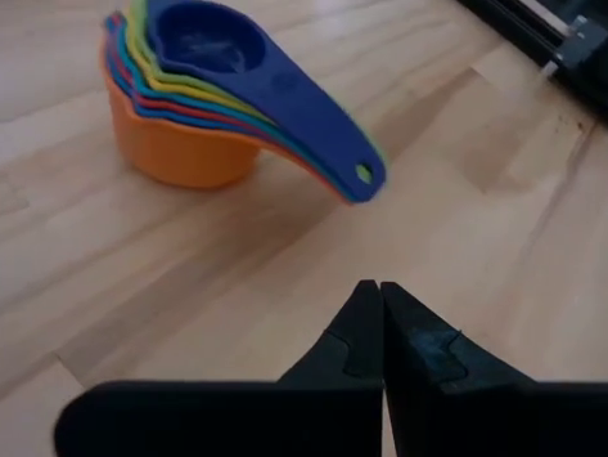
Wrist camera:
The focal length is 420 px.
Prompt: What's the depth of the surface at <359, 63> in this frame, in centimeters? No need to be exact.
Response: Depth: 35 centimeters.

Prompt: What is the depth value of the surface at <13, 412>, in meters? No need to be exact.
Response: The camera is 0.16 meters from the surface at <13, 412>.

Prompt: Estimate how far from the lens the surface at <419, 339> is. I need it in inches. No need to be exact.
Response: Roughly 3 inches.

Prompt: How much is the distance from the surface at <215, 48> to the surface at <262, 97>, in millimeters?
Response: approx 47 millimeters

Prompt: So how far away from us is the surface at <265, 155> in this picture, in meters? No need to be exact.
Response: Looks like 0.26 meters.

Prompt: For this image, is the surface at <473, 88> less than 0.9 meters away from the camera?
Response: yes

